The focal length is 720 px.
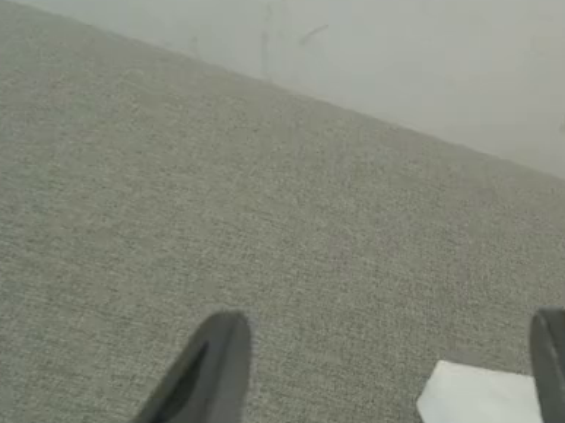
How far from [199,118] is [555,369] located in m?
0.337

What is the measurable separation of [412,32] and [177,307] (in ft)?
1.280

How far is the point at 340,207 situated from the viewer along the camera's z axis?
1.139ft

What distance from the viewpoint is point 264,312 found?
0.899ft

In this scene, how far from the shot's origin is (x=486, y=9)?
22.10 inches

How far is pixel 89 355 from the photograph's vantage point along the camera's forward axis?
0.808ft

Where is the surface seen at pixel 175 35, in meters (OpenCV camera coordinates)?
(-0.088, -0.146, 0.633)

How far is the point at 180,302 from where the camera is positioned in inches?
10.66

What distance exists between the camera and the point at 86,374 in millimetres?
240

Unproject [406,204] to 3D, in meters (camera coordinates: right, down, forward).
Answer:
(0.062, -0.003, 0.363)

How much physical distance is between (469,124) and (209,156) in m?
0.319

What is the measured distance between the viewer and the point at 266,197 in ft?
1.119

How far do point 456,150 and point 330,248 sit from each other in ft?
0.528

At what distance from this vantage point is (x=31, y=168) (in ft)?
1.074

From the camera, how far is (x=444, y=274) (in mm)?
314

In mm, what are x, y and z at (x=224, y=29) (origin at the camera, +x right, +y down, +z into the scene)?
(-48, -150, 622)
